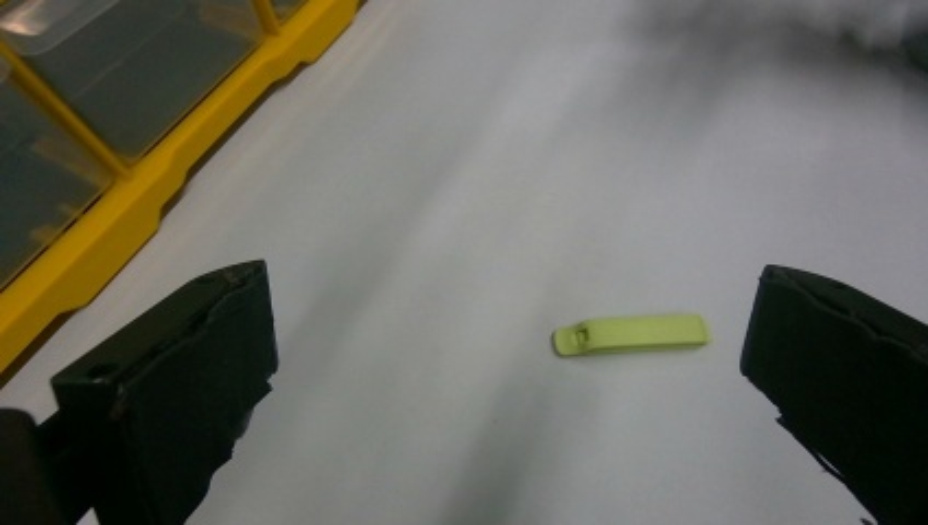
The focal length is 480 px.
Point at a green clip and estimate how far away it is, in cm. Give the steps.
Position in the image: (648, 333)
Opposite edges: (552, 339), (707, 329)
Size in pixels = √((707 − 552)² + (339 − 329)²) = 155 px
Real size ≈ 6.6 cm
Distance from the camera = focal length × real size ÷ size in pixels = 480 × 6.6 ÷ 155 = 20.4 cm
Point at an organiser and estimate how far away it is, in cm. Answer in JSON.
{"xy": [53, 178], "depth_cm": 20.4}
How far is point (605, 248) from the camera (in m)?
0.237
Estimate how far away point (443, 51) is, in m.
0.312
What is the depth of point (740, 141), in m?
0.269
